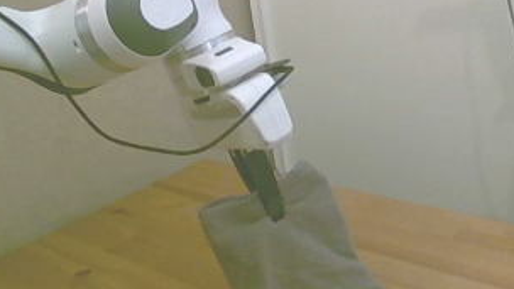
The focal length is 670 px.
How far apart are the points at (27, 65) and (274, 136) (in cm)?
25.8
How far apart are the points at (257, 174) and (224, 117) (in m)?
0.078
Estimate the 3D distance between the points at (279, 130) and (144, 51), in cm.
15.8
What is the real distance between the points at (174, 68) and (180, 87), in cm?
2.2
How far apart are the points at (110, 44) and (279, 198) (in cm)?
27.5
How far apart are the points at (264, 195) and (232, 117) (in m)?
0.108
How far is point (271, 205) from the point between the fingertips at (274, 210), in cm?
1.6
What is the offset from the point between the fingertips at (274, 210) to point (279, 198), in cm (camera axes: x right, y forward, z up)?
0.6, -0.7, 1.5
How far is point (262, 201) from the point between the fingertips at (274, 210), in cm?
2.1
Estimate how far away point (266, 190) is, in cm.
77.4
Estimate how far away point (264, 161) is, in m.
0.769
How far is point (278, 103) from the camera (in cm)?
69.3
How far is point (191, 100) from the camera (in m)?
0.801
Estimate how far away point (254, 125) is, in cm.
68.3
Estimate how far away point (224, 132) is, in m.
0.764
